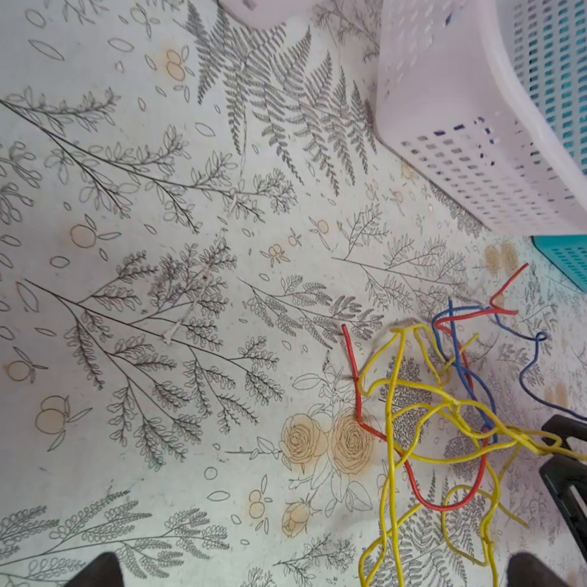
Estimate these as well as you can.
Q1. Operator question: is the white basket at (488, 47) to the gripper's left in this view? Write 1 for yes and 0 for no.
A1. 0

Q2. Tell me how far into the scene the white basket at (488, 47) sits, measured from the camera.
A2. 183 mm.

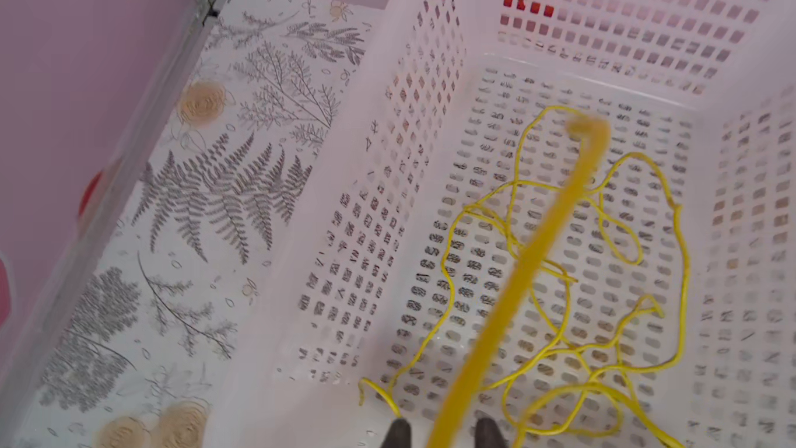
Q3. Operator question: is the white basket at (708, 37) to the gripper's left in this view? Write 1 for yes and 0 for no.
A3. 0

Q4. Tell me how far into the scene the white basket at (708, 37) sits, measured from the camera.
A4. 268 mm.

